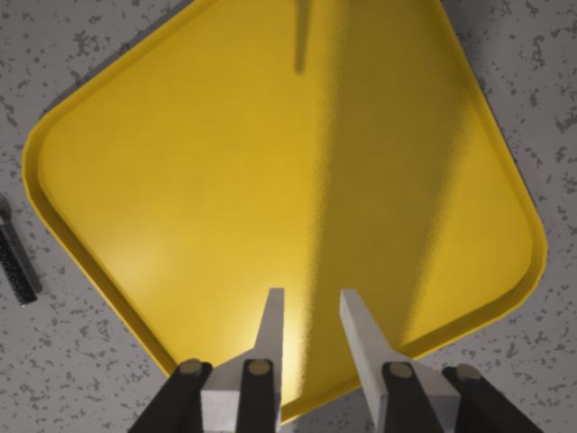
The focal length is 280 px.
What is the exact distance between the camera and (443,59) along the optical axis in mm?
185

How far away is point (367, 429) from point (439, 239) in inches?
7.25

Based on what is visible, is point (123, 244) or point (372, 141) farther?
point (123, 244)

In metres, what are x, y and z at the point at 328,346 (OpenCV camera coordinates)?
(0.033, 0.108, 0.232)

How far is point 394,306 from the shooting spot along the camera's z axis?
222 mm

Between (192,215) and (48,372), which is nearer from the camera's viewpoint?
(192,215)

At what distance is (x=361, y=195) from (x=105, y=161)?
189 mm

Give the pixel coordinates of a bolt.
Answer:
(14, 269)

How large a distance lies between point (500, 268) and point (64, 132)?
338mm

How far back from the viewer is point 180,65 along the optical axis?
190 millimetres

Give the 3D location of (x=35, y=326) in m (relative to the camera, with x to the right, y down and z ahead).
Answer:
(-0.216, 0.093, 0.239)

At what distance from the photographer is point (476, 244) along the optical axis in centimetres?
21.0

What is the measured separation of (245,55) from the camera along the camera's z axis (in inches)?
7.38

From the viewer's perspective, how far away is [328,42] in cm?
18.5

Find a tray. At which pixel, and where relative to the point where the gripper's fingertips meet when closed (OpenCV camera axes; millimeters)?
[289, 186], offset (-8, -54, 99)

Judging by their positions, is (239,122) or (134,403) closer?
(239,122)

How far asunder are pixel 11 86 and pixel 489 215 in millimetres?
356

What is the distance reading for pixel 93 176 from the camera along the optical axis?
20.7 centimetres

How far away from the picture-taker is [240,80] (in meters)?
0.19
